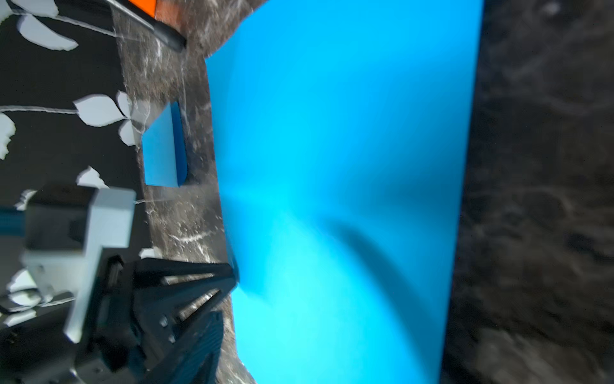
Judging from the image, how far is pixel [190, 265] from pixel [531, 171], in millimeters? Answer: ~226 millimeters.
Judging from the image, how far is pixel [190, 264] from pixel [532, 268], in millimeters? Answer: ~220 millimeters.
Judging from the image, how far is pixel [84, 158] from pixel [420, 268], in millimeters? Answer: ~799 millimeters.
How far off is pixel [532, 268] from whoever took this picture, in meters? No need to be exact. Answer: ~0.06 meters.
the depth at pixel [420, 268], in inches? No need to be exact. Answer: ~3 inches.
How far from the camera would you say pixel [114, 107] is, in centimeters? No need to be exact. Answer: ~60 centimeters.
